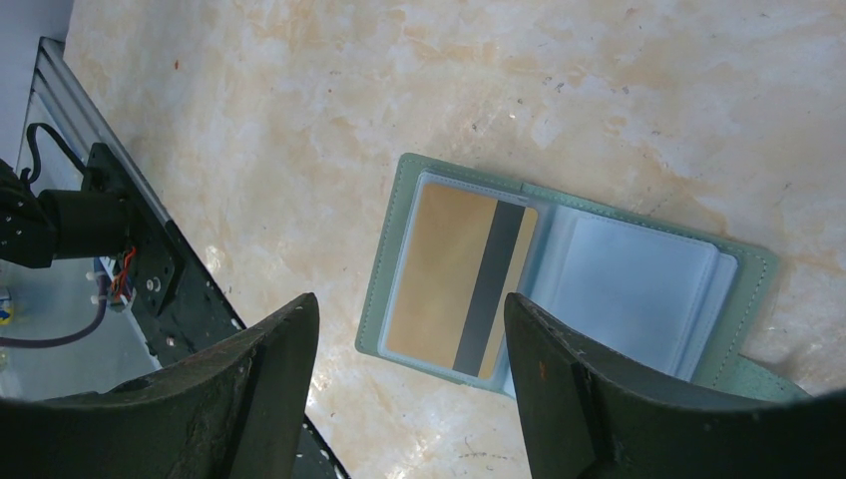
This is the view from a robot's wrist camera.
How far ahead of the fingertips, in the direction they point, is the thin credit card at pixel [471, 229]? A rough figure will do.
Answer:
5 cm.
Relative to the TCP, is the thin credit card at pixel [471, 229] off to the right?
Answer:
Yes.
